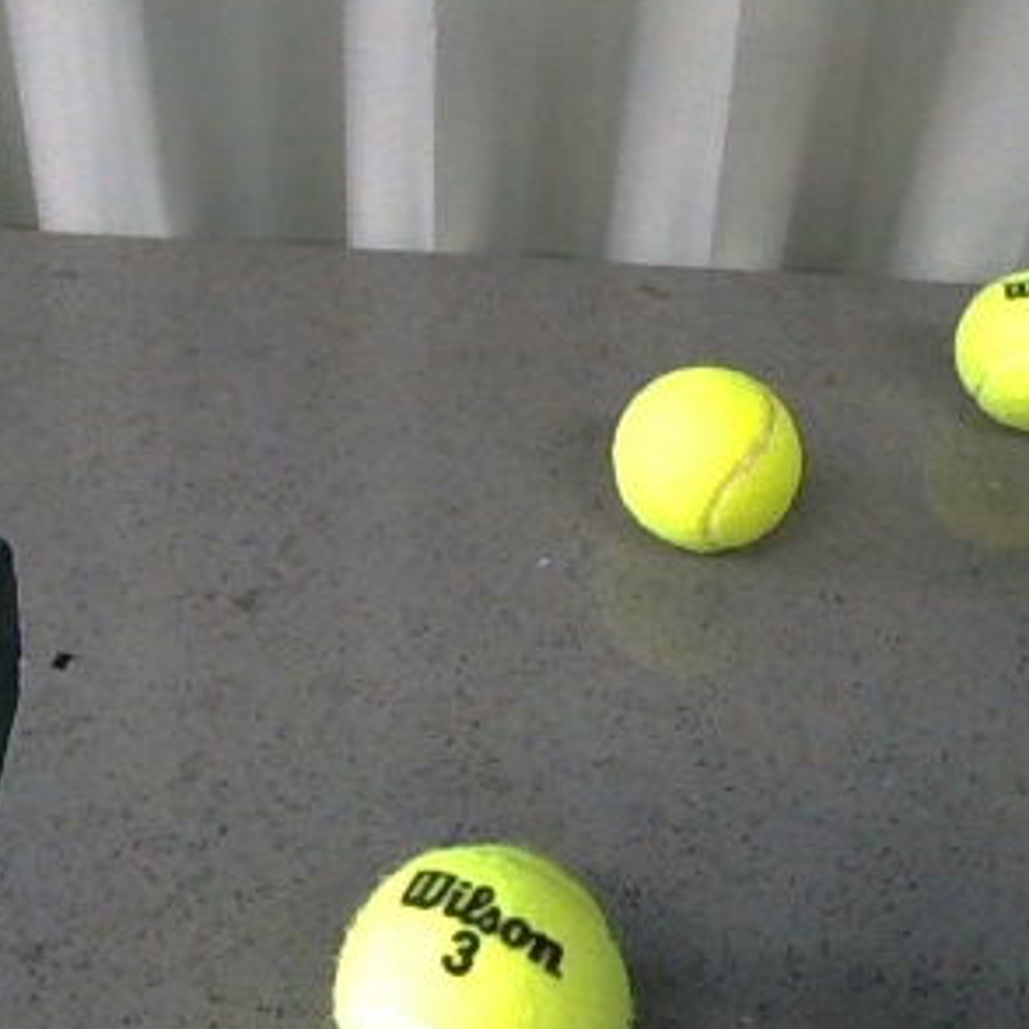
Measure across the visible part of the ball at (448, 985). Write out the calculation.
Actual span ≈ 6.5 cm
Edge pixels: (337, 985), (628, 985)
Span in the image = 628 − 337 = 291 px
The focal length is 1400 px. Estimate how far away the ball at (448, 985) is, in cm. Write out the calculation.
Distance = focal length × actual span ÷ span in the image = 1400 × 6.5 ÷ 291 = 31.3 cm
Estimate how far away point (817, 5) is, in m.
0.61
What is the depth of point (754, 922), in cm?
37.7
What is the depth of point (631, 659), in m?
0.46
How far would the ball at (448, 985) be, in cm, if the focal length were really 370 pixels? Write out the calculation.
Distance = focal length × actual span ÷ span in the image = 370 × 6.5 ÷ 291 = 8.3 cm
